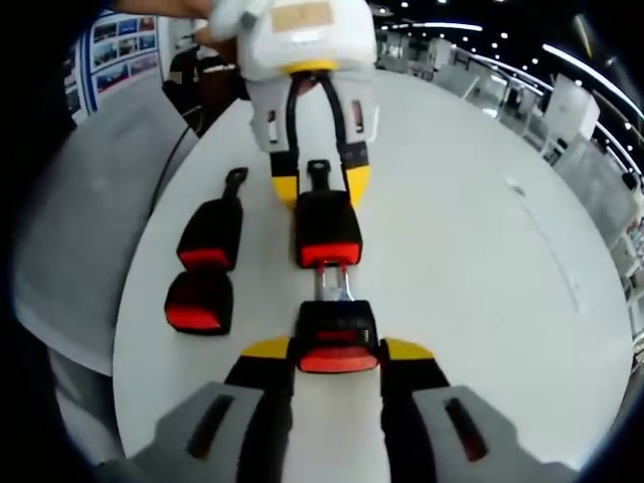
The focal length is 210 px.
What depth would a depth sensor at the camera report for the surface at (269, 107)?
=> ~128mm.
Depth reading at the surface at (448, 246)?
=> ~194mm.
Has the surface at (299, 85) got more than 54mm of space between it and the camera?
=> Yes.
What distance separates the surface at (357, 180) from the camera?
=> ~180mm.
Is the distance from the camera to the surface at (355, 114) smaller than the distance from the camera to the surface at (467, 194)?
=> Yes.
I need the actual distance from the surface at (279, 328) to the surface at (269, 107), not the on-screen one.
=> ~163mm.
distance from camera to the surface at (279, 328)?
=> ~144mm.
